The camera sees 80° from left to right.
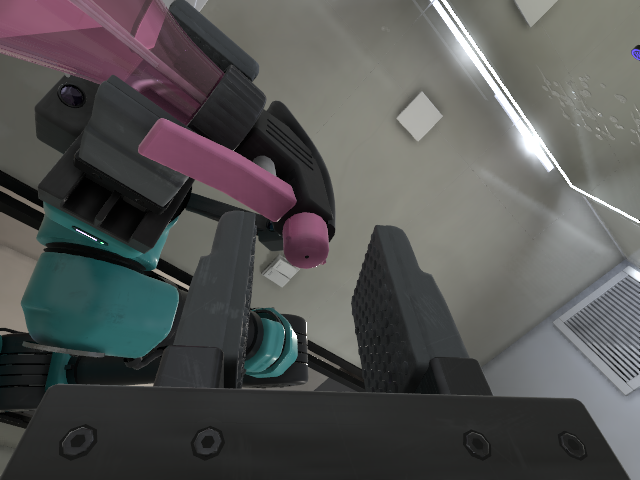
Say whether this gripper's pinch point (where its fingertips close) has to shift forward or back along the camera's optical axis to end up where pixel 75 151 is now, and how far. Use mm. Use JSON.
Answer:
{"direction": "forward", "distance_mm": 38}

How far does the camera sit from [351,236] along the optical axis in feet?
3.915

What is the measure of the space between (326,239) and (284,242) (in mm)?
15

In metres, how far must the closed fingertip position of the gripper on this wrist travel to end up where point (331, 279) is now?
1.143

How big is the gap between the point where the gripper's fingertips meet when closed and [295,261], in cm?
0.5

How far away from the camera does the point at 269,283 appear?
1.230 m

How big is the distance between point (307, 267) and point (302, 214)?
0.019 m

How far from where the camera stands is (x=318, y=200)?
14.5cm

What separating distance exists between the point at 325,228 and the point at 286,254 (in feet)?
0.057

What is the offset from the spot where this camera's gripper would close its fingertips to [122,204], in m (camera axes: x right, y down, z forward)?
(-0.094, -0.025, 0.057)

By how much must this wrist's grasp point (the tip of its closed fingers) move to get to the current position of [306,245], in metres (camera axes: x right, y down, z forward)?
(-0.001, -0.006, -0.002)

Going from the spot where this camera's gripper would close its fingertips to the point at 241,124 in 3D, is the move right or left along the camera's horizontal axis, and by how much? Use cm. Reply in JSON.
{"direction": "left", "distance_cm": 2.5}

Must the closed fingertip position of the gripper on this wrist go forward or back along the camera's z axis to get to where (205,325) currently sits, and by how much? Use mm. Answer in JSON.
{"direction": "back", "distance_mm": 51}

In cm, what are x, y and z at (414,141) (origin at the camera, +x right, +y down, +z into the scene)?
(26.6, -27.7, 106.8)

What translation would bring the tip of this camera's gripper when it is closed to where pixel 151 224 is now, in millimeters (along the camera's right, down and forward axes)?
(-77, -15, 51)

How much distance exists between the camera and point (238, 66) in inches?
6.00

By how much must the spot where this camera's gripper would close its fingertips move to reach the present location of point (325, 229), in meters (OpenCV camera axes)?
(0.006, -0.011, 0.007)

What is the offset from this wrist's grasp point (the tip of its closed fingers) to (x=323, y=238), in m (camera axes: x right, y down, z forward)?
(0.005, -0.008, 0.000)

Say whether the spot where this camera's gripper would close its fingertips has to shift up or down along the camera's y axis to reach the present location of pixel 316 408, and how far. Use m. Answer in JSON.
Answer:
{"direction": "down", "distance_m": 0.020}

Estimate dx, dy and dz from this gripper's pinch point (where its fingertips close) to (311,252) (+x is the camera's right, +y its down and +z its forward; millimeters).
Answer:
(1, -3, 0)
